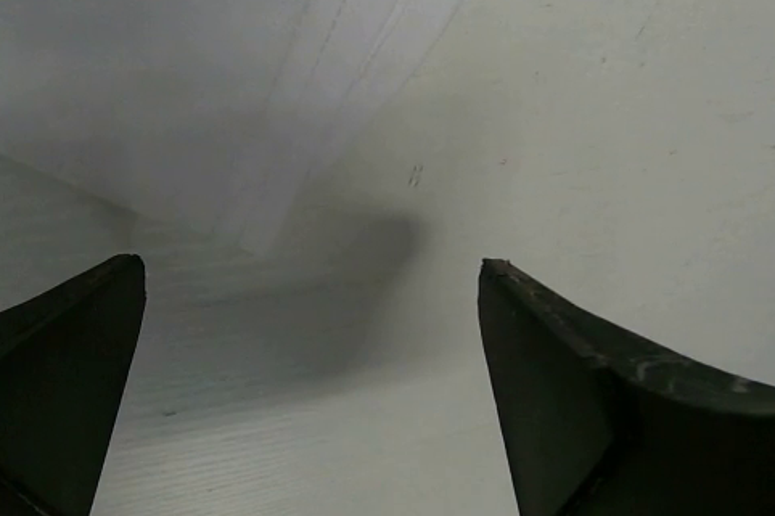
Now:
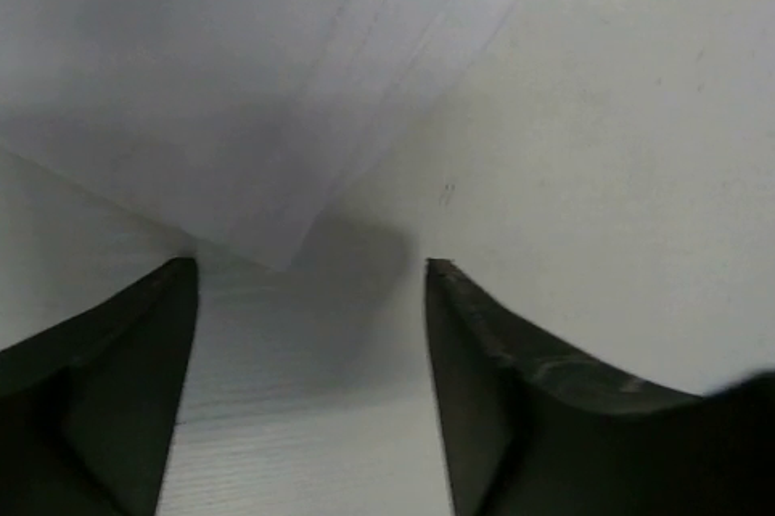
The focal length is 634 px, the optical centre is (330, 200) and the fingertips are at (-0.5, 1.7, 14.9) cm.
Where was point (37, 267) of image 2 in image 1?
[28, 266]
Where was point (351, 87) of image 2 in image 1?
[318, 80]
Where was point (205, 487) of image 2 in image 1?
[205, 474]
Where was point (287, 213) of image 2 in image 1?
[265, 202]
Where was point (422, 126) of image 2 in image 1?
[386, 112]
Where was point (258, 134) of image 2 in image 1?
[232, 129]
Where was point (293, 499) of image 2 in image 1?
[292, 481]
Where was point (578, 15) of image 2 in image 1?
[523, 1]
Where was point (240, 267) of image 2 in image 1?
[223, 255]
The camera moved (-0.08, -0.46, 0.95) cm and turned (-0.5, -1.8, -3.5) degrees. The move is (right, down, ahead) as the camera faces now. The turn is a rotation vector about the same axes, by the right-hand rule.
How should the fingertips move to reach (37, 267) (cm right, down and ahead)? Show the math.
Match in image 1: (28, 266)
Lens distortion: small
Corrected for the turn = (28, 266) rotated by (0.5, 1.8, 3.5) degrees = (49, 242)
Disparity in y = 242 - 267 = -25 px
Pixels from centre = 242 - 200 = 42 px
Depth = (focal length * move down - pixels from centre * move ahead) / disparity = (634 * (-0.46) - 42 * 0.95) / (-25) = (-291.64 - 39.9) / (-25) = -331.54 / (-25) = 13.3 cm
Right of the camera = (x - centre x) * depth / focal length = (37 - 330) * 13.3 / 634 = -6.1 cm
Down from the camera = (y - centre y) * depth / focal length = (267 - 200) * 13.3 / 634 = 1.4 cm
Offset = (right, down, depth) - fingertips = (-6.1, 1.4, 13.3) - (-0.5, 1.7, 14.9) = (-5.6, -0.3, -1.6) cm
Would the fingertips close on that exact spot? no
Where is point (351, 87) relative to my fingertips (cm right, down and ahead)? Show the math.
Match in image 1: (318, 80)
Lens distortion: small, but there's too little parallax to triangulate reliably
Estimated depth ≈ 13.4 cm
Right of the camera = (x - centre x) * depth / focal length = (351 - 330) * 13.4 / 634 = 0.4 cm
Down from the camera = (y - centre y) * depth / focal length = (87 - 200) * 13.4 / 634 = -2.4 cm
Offset = (right, down, depth) - fingertips = (0.4, -2.4, 13.4) - (-0.5, 1.7, 14.9) = (0.9, -4.1, -1.5) cm
Would the fingertips close on that exact spot? no
